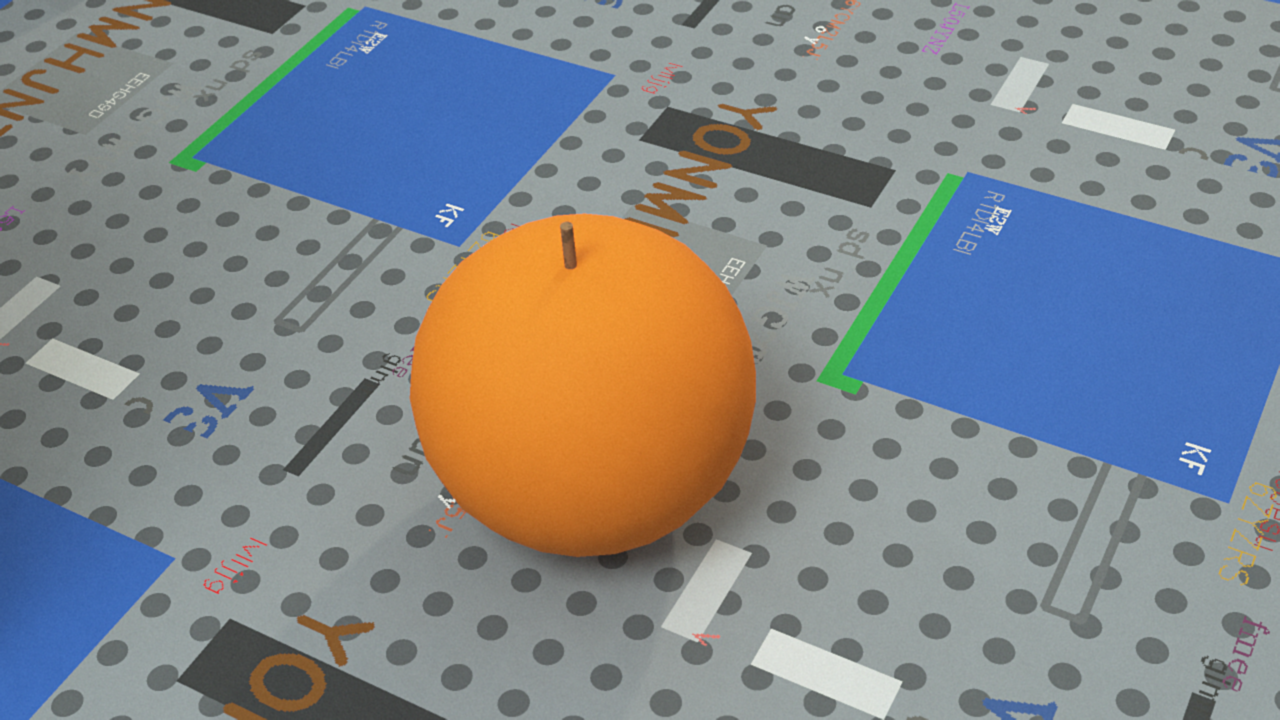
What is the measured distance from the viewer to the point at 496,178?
0.44m

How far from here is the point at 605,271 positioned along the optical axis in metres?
0.31

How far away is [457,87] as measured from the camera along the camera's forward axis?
47.3cm

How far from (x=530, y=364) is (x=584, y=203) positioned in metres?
0.14

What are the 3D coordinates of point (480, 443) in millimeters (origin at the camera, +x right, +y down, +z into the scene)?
(-31, 16, 308)

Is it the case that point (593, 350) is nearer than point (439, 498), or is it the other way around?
point (593, 350)

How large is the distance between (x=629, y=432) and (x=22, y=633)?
0.14 meters

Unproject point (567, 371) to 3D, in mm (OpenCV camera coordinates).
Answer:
(-14, 2, 301)

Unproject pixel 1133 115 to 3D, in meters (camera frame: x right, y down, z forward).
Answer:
(0.138, -0.068, 0.447)

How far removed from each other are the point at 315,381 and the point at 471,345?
9.3 centimetres

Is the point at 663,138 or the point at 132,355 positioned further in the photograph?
the point at 663,138

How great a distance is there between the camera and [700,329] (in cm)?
31.3

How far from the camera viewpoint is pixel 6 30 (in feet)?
1.66

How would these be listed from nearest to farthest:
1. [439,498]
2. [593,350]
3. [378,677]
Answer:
[593,350] → [378,677] → [439,498]

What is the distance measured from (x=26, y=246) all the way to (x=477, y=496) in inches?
7.27

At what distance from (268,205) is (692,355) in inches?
6.91

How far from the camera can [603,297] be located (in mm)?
308

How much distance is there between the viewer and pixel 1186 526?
13.54 inches

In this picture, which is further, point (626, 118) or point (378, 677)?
point (626, 118)

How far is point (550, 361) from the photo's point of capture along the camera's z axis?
0.30 m

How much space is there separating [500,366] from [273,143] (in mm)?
183

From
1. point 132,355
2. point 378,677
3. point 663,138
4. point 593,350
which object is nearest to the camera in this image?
point 593,350

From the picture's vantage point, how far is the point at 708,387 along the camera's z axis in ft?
1.02
